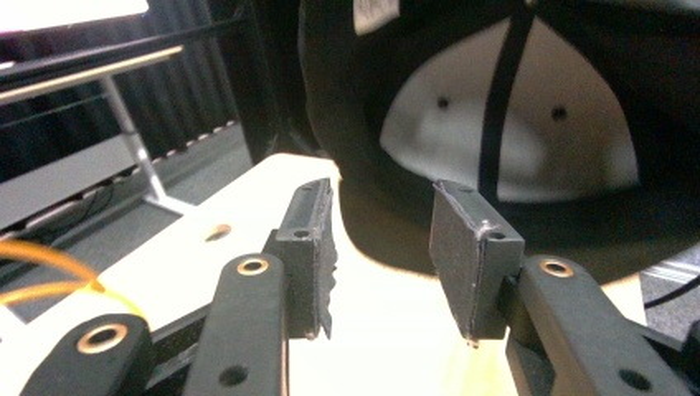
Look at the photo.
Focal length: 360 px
**Question:** What's the z-distance of the point at 335,325 from the camera? Answer in m. No need to be exact. Return JSON.
**Answer:** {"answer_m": 0.4}

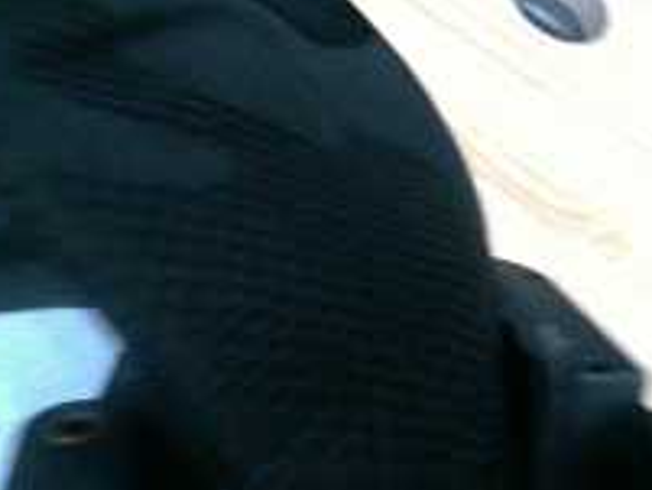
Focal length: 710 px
**Question:** What's the z-distance of the point at 497,111 from the camera? Answer in m. No need to be exact. Return JSON.
**Answer:** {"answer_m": 0.3}

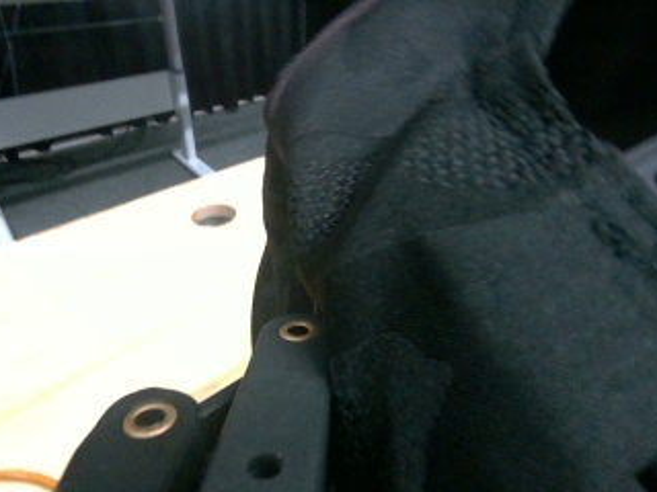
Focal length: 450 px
**Question:** What's the z-distance of the point at 107,193 from the camera? Answer in m. No need to be exact. Return JSON.
**Answer:** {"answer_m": 1.7}

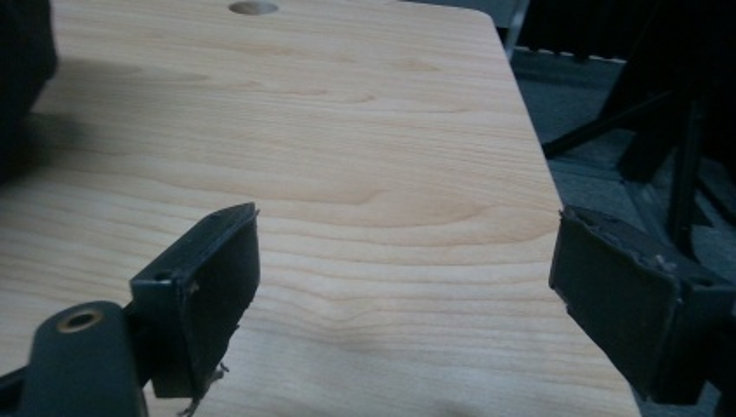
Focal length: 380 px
**Question:** What's the z-distance of the point at 217,185 from the camera? Answer in m. No need to be exact. Return JSON.
**Answer:** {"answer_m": 0.2}

